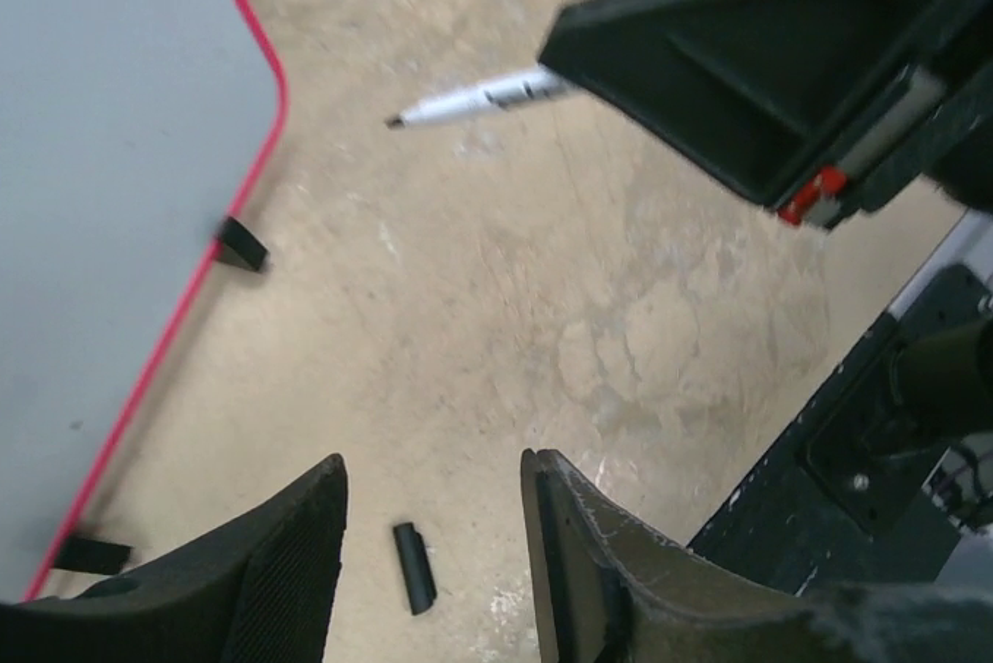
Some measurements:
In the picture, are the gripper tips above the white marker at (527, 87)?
no

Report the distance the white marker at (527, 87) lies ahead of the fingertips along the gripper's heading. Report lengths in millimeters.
113 mm

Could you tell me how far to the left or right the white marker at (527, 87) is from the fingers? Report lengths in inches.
0.9 in to the right

